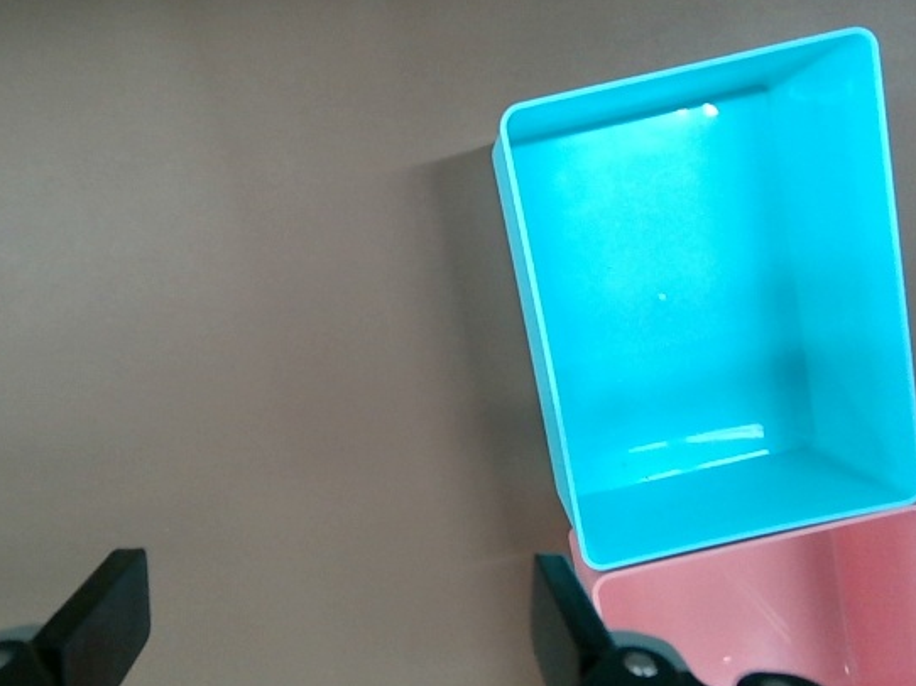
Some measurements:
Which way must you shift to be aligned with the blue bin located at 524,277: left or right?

Pretty sure it's right.

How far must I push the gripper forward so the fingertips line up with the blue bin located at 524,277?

31.0 centimeters forward.

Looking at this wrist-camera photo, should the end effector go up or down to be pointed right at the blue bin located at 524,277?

Up, as the camera sees it.

